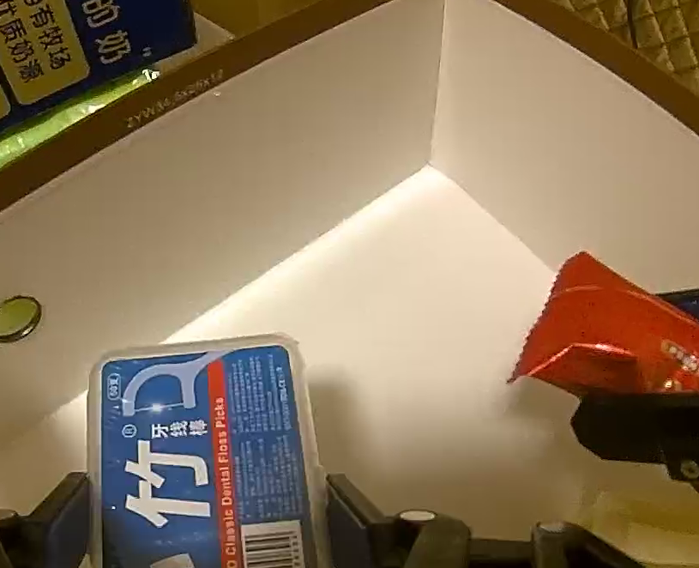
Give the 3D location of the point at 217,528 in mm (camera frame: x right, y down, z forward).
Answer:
(-27, 53, 129)

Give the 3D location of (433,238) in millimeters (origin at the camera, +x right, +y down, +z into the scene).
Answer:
(38, -21, 288)

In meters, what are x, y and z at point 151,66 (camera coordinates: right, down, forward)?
(-0.066, -0.077, 0.206)

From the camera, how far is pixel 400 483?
225 mm

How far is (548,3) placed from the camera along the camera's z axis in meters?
0.204

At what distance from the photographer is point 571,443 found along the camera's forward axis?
0.772ft

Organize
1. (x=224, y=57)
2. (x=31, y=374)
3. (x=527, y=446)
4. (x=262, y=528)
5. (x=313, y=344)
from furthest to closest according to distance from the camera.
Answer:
(x=313, y=344), (x=527, y=446), (x=31, y=374), (x=224, y=57), (x=262, y=528)

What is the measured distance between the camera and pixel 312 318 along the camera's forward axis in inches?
10.36

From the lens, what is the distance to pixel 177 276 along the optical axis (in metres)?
0.232

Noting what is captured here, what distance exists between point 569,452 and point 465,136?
14.0 cm

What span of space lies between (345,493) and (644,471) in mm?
160

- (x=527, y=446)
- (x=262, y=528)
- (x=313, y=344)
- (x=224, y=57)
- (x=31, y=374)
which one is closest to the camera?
(x=262, y=528)

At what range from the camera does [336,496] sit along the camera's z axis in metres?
0.129

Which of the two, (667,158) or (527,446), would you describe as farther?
(527,446)

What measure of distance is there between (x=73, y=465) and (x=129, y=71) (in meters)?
0.149

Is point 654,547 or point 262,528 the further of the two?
point 654,547

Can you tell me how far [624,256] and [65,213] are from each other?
20.3 cm

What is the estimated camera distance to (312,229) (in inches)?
10.80

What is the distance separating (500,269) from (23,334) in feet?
0.647

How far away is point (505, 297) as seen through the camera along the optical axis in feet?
0.891

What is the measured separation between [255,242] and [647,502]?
0.188 meters

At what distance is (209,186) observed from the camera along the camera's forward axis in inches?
8.38

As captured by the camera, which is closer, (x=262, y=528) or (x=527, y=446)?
(x=262, y=528)
